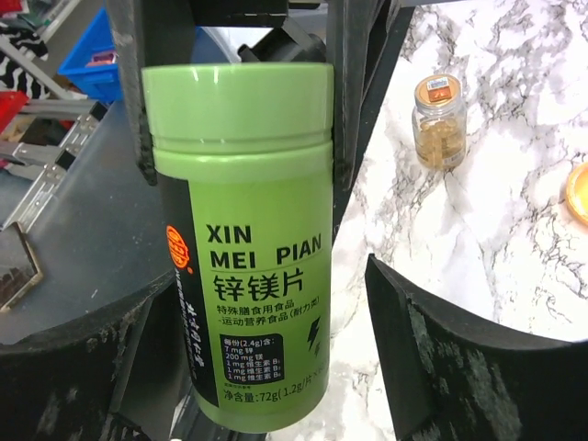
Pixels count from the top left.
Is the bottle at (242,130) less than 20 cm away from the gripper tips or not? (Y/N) Y
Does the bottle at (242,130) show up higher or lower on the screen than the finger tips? higher
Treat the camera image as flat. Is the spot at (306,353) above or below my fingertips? below
